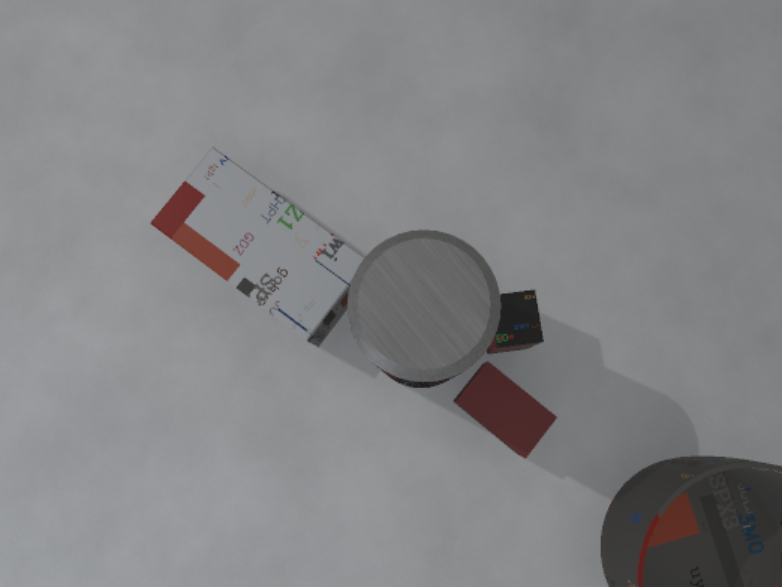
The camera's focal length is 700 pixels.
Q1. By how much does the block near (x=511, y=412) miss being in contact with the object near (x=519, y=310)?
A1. around 0.2 inches

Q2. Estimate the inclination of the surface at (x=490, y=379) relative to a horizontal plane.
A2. around 0°

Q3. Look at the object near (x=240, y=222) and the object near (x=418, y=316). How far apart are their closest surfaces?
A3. around 0.5 inches

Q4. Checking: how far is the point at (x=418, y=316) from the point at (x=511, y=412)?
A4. around 4.7 inches

